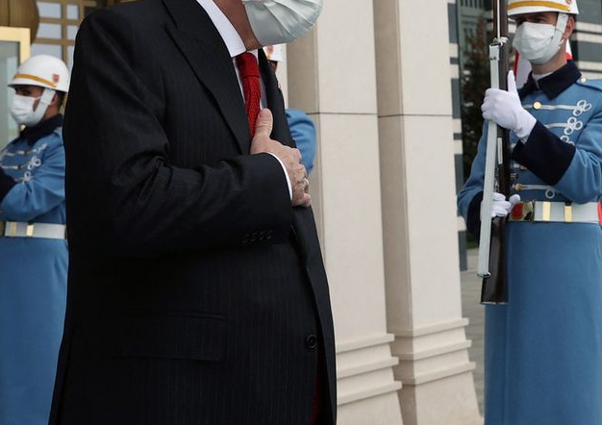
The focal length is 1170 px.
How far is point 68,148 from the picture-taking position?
7.42ft

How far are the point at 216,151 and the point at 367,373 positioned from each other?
4359 millimetres

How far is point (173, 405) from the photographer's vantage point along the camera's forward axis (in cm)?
221

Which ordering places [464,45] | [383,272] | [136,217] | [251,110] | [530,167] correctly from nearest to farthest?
[136,217]
[251,110]
[530,167]
[383,272]
[464,45]

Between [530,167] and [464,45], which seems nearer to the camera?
[530,167]

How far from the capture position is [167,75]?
90.4 inches

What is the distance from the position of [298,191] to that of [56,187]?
3601mm

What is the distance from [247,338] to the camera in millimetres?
2256

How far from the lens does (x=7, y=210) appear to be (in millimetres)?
5739

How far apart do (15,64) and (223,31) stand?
6.75 m

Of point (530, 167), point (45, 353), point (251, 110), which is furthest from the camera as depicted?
point (45, 353)

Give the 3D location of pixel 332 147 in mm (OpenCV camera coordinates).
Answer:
(171, -356, 6375)

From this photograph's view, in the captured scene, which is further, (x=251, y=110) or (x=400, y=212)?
(x=400, y=212)

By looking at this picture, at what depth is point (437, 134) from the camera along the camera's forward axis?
715 cm

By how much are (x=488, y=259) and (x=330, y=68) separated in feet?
7.32

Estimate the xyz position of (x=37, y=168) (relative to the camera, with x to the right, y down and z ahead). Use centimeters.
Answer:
(-130, -22, 579)

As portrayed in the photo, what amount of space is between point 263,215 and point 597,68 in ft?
96.0

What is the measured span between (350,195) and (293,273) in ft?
13.7

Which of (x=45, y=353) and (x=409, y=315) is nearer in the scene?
(x=45, y=353)

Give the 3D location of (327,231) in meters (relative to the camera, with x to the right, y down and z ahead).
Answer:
(0.14, 0.10, 6.35)

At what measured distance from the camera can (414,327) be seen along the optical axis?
6957 millimetres

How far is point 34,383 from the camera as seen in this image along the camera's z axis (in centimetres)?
569

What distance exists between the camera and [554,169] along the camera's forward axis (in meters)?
4.14
